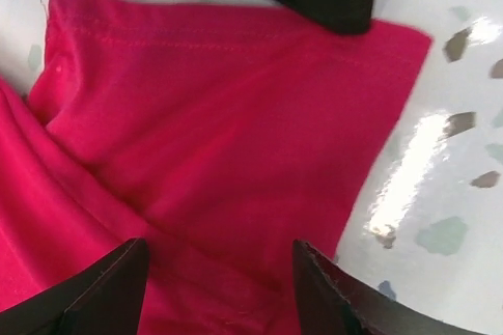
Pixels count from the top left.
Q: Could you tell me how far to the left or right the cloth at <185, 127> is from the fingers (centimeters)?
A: 1.4 centimeters left.
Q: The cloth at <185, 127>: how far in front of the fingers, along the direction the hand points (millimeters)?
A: 46 millimeters.
